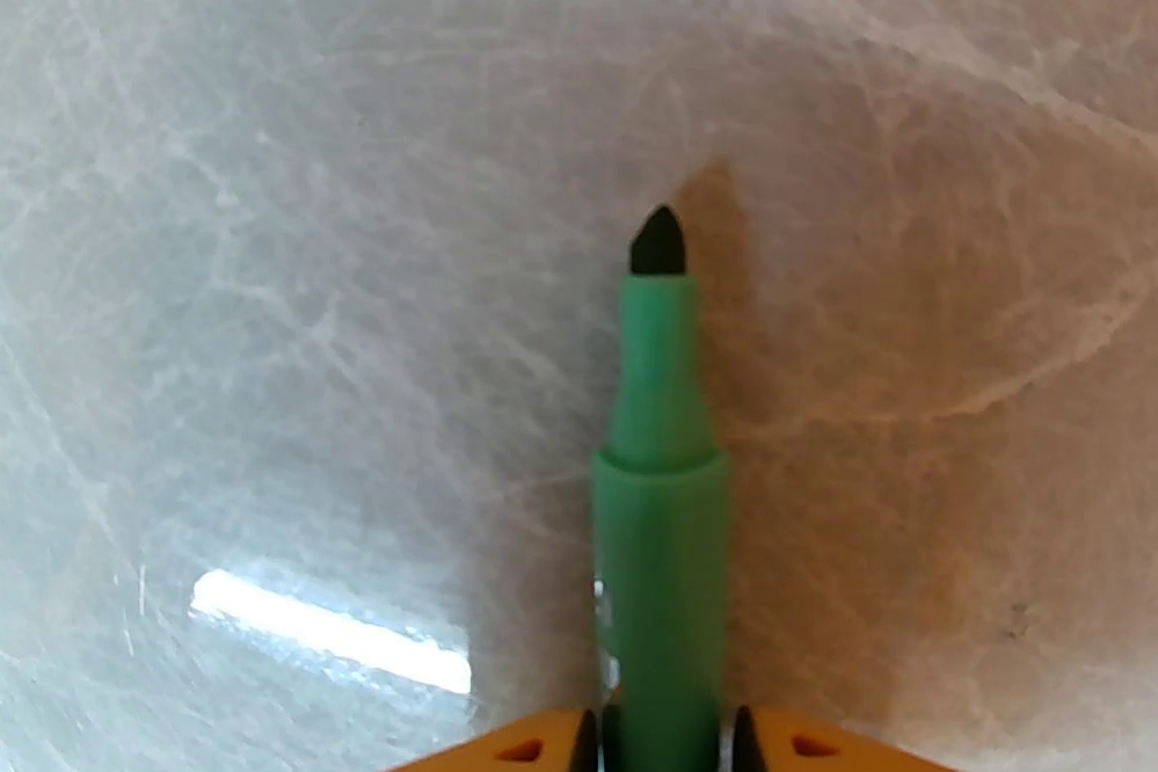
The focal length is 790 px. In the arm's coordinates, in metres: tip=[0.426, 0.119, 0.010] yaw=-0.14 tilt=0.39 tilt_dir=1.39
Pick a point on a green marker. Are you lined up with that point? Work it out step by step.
Green marker: at (661, 547)
Spot straight below the gripper: (662, 714)
Error right in the picture ≈ 0.000 m
Error up in the picture ≈ 0.027 m
Picture right, in the arm's axes = (cos(yaw), sin(yaw)) = (cos(-0.14), sin(-0.14)) = (0.990, -0.140)
Picture up, in the arm's axes = (-sin(yaw), cos(yaw)) = (0.140, 0.990)
Move = error right × picture right + error up × picture up = 0.000 × (0.990, -0.140) + 0.027 × (0.140, 0.990) = (0.004, 0.027) m
Goal = tip + move = (0.426, 0.119) + (0.004, 0.027) = (0.430, 0.146) m
Distance to move = √(0.004² + 0.027²) = 0.027 m
Lined up (within 0.02 m)? 0.027 ≥ 0.02, so no
